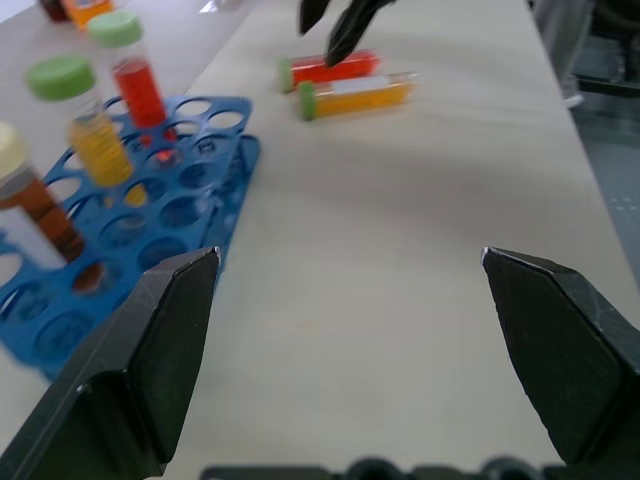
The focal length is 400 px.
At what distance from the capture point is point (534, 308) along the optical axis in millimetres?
80

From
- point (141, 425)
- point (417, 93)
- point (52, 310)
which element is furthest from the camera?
point (417, 93)

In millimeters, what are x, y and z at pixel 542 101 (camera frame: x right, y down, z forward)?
(227, -143, 396)

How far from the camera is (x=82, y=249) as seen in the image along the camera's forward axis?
0.23m

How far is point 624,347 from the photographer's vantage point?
6.1cm

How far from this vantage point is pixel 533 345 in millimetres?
81

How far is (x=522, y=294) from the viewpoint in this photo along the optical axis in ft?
0.28

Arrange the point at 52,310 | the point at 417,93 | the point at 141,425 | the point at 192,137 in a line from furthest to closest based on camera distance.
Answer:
1. the point at 417,93
2. the point at 192,137
3. the point at 52,310
4. the point at 141,425

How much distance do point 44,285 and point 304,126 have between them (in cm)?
24.9

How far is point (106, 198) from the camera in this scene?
0.25m

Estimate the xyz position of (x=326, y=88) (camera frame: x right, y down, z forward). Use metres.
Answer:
(0.007, -0.151, 0.386)

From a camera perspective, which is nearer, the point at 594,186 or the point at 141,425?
the point at 141,425

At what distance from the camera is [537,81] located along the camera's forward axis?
421 millimetres

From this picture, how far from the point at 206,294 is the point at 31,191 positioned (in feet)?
0.51

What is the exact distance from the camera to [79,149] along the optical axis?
228 millimetres

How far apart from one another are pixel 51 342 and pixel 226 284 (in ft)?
0.33

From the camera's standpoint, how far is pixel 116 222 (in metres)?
0.24

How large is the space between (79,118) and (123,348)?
202 mm

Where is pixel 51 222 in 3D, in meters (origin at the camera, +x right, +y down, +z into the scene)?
(-0.140, -0.010, 0.204)

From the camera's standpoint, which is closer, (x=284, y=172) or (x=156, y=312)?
(x=156, y=312)

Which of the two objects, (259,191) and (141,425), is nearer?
(141,425)

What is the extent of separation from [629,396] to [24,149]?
0.24 meters

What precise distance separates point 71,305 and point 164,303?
0.17m
